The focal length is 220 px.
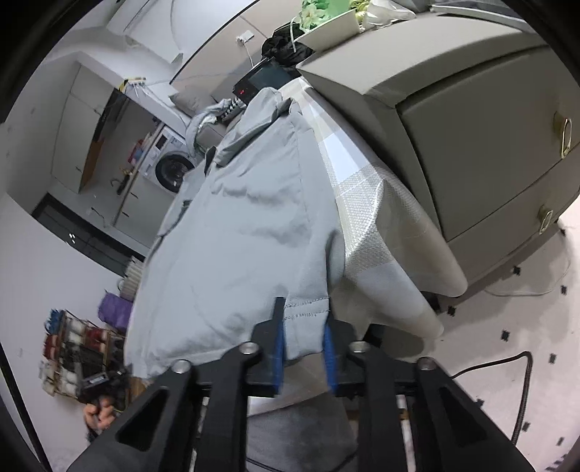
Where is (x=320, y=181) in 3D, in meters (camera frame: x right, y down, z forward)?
(0.017, -0.057, 0.175)

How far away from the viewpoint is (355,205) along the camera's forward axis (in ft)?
0.49

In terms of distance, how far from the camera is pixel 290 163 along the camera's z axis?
22.3cm

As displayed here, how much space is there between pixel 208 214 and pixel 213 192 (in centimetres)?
7.0

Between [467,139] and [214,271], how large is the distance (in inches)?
10.63

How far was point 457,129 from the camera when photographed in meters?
0.12

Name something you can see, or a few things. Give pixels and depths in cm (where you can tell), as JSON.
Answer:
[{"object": "grey cabinet", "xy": [482, 120]}, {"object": "shirt", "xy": [247, 225], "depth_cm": 22.3}, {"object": "pale patterned rug", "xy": [515, 327]}]

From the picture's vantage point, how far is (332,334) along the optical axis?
9.0cm

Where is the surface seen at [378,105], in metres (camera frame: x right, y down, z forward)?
(0.051, -0.094, 0.114)

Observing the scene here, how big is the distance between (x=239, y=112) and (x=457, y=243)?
203.9 cm

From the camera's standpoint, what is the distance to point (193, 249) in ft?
1.00

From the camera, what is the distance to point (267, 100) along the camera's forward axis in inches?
19.29

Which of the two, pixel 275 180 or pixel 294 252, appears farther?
pixel 275 180

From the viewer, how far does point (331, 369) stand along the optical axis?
7.4cm

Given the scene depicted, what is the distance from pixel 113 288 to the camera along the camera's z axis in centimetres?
169.3

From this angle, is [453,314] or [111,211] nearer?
[453,314]

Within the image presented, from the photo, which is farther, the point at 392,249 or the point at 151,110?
the point at 151,110

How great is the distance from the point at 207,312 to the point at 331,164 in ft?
0.57
